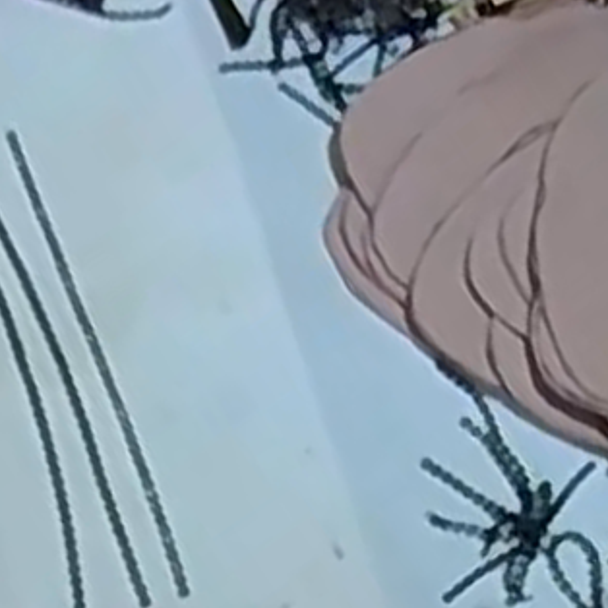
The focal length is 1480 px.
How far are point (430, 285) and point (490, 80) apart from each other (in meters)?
0.108

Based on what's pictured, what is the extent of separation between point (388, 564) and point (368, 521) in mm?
21

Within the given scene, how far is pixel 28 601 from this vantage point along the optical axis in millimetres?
622

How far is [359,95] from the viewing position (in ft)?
2.329

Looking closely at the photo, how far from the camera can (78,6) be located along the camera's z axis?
752mm

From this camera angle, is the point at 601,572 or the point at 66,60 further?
the point at 66,60

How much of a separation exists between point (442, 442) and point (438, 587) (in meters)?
0.065

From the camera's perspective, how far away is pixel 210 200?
0.713 metres

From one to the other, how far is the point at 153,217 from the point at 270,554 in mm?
176

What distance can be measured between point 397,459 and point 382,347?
0.180 feet

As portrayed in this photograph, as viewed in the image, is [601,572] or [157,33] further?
[157,33]

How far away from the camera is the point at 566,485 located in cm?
64.2

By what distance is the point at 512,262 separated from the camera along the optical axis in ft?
2.216

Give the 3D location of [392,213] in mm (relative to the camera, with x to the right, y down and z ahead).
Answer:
(41, -42, 690)

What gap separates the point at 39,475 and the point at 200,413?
0.249 feet

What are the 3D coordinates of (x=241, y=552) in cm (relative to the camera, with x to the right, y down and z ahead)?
(-2.7, 10.7, 63.7)

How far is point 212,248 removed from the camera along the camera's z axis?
2.310 feet

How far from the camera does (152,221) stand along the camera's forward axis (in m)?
0.710

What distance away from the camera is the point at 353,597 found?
0.627 meters

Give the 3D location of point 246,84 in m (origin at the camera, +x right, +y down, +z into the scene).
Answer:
(-0.028, -0.107, 0.737)
